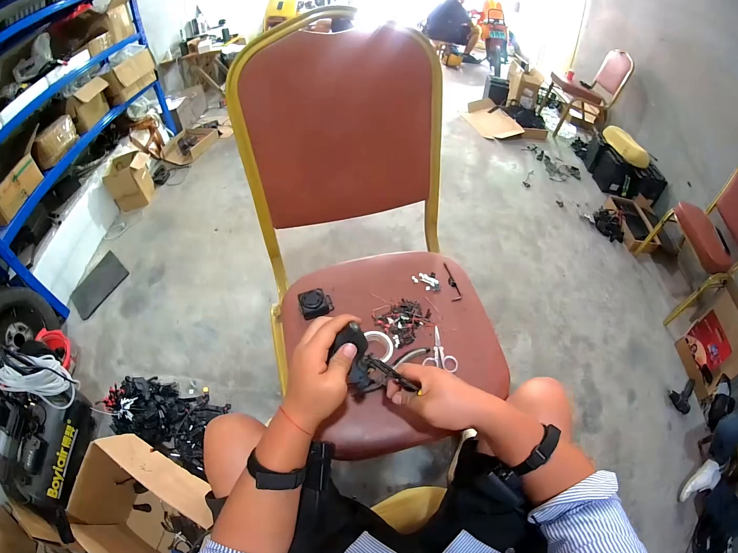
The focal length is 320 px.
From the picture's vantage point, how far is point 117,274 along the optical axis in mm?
1176

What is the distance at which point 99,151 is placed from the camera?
128.2cm

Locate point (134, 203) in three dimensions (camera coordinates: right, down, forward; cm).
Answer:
(-126.9, -41.2, 138.8)

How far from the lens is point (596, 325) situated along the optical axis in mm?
1089

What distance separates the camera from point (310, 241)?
1.25 m

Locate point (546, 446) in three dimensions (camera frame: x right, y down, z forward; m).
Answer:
(0.223, 0.206, 0.314)

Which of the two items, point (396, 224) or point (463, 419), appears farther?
point (396, 224)

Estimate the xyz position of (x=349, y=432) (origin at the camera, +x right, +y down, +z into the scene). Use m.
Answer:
(-0.028, 0.244, 0.462)

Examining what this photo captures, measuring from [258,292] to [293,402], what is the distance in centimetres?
87.6

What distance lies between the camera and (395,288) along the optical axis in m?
0.63

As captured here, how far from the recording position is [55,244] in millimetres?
988

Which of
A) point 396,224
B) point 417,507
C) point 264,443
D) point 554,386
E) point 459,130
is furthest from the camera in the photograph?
point 459,130

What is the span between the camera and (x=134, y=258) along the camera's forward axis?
3.991ft

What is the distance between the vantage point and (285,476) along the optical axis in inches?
12.18

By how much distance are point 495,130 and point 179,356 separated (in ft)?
6.84

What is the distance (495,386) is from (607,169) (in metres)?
1.90

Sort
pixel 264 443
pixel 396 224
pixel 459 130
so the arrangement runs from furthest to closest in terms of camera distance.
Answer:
pixel 459 130
pixel 396 224
pixel 264 443

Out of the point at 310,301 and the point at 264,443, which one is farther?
the point at 310,301

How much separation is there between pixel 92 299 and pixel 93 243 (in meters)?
0.34

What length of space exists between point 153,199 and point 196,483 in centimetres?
151.4

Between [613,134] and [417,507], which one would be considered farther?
[613,134]

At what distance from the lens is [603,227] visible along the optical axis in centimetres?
141.7

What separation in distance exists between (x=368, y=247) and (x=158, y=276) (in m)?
0.90
